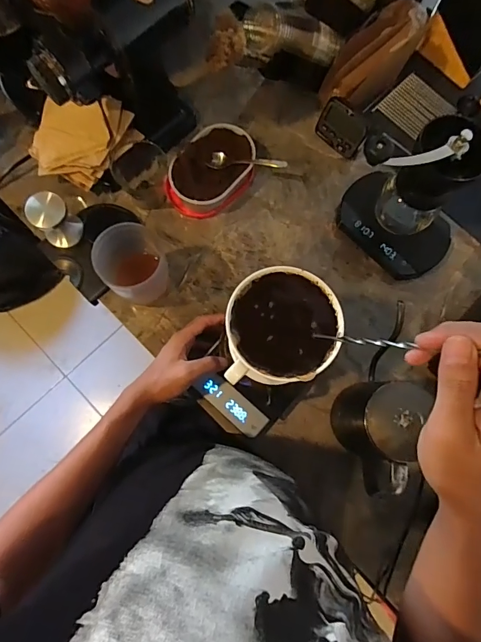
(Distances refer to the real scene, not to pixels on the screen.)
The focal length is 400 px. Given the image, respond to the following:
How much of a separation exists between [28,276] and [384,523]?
1.439 m

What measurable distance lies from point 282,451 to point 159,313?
0.270 meters

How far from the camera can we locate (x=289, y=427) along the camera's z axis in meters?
0.567

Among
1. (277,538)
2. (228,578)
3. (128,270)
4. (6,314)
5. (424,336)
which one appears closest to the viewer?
(228,578)

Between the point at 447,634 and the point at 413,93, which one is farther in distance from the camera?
the point at 413,93

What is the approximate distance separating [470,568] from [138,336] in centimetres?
47.3

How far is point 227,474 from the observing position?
0.365 meters

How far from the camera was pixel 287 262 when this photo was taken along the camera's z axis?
622mm

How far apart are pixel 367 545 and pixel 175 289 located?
1.517ft

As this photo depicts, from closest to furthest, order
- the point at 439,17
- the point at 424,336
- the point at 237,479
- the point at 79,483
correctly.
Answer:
the point at 424,336 → the point at 237,479 → the point at 79,483 → the point at 439,17

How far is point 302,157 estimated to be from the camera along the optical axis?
2.209 feet

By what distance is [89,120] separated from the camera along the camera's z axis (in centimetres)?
59.0

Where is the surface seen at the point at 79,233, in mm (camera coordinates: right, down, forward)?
(-242, -132, 596)

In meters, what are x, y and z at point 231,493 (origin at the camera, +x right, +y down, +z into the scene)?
(-0.007, 0.142, 0.325)

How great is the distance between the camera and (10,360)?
1498 mm

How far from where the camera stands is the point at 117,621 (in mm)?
186

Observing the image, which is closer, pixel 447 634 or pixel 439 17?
pixel 447 634

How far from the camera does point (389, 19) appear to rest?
581 mm

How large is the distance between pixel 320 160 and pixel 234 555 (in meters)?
0.605

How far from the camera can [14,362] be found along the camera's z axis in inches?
58.95

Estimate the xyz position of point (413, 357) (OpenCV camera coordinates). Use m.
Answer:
(0.124, 0.027, 0.284)

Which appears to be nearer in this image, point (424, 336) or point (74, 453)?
point (424, 336)

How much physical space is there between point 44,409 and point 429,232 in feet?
4.628
